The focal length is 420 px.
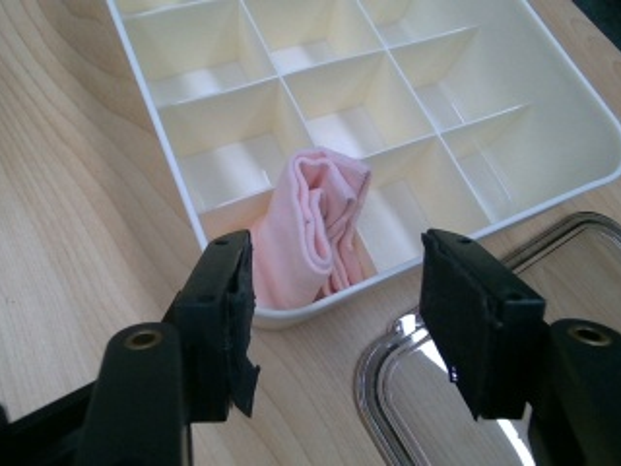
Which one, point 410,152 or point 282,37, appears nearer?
point 410,152

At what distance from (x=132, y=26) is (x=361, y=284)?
0.590ft

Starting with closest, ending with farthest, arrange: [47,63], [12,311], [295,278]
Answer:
[295,278], [12,311], [47,63]

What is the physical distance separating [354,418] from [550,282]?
0.461ft

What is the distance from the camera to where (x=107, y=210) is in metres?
0.23

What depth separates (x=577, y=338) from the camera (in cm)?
6.7

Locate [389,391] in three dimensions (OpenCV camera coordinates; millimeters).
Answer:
(39, 79, 212)

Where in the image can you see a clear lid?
(592,282)

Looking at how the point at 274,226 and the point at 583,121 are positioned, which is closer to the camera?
the point at 274,226

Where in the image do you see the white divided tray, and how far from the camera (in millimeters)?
(573, 169), 218 millimeters

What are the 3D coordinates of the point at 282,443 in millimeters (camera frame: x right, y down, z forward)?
(-13, 100, 199)

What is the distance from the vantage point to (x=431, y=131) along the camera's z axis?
0.718 ft

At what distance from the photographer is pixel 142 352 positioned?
0.06m

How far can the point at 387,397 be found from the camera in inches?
8.29

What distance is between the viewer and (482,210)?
0.20 meters

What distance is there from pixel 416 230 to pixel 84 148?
0.20 metres

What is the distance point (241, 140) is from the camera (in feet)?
0.82

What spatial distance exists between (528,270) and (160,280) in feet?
0.69

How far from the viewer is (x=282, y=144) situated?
0.25 meters
